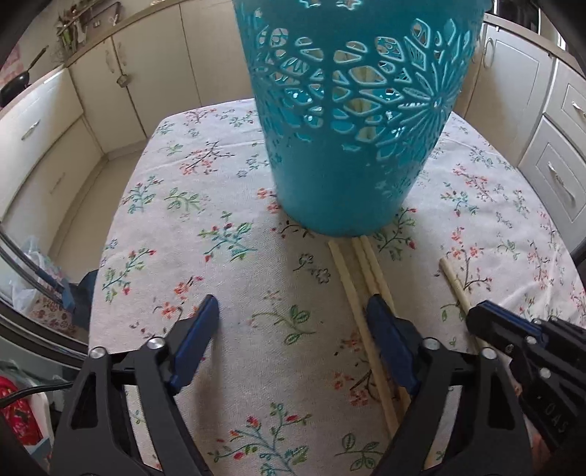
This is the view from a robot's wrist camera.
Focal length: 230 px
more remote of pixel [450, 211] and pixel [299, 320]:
Pixel [450, 211]
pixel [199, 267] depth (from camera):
5.3 in
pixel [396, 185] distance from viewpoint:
4.3 in
